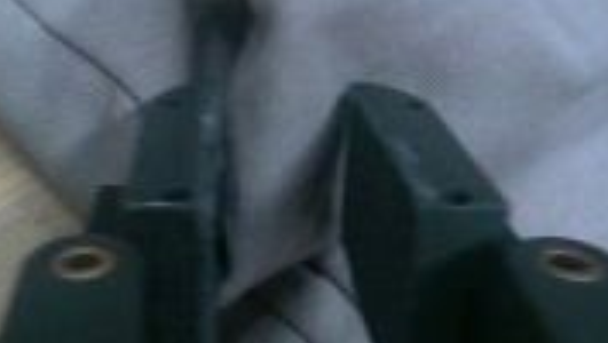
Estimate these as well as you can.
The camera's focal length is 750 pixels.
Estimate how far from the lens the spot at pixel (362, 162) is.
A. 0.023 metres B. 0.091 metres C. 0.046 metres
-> B
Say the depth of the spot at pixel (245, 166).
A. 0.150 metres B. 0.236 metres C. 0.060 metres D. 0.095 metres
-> D
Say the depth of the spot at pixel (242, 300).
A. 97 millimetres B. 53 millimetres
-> A
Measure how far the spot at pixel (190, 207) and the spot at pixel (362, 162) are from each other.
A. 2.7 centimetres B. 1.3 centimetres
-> A
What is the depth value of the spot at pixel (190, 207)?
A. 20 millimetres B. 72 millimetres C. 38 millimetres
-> B
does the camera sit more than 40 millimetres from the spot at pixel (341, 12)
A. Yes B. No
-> A
